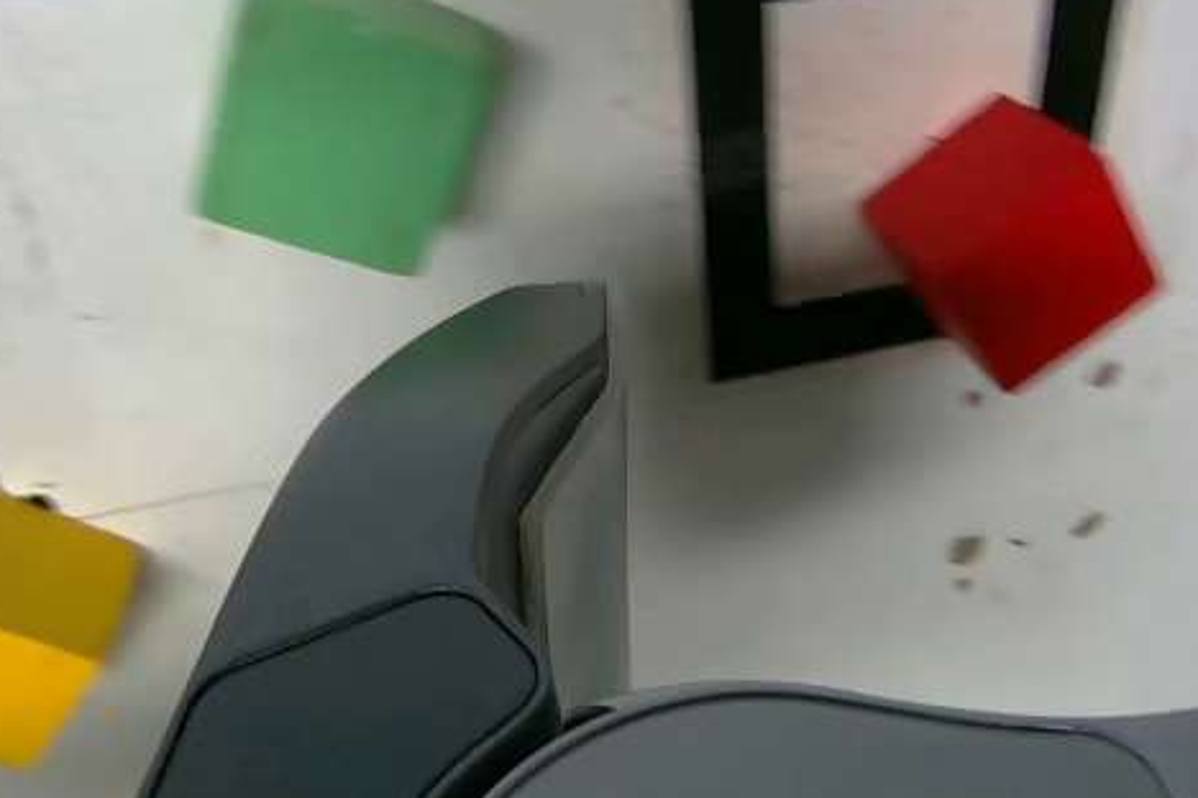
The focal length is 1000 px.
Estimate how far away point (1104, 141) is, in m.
0.234
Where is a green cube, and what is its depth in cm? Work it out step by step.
Position in the image: (359, 88)
Edges: (226, 76), (473, 152)
Apparent size = √((473 - 226)² + (152 - 76)²) = 258 px
Real size ≈ 4.1 cm
Depth = focal length · real size / apparent size = 1000 · 4.1 / 258 = 15.9 cm
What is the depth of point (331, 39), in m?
0.157
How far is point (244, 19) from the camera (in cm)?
15.3
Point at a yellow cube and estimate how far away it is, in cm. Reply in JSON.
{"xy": [8, 622], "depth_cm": 21.4}
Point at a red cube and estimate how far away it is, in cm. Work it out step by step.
Position in the image: (1009, 234)
Edges: (948, 138), (1086, 335)
Apparent size = √((1086 - 948)² + (335 - 138)²) = 241 px
Real size ≈ 5.2 cm
Depth = focal length · real size / apparent size = 1000 · 5.2 / 241 = 21.6 cm
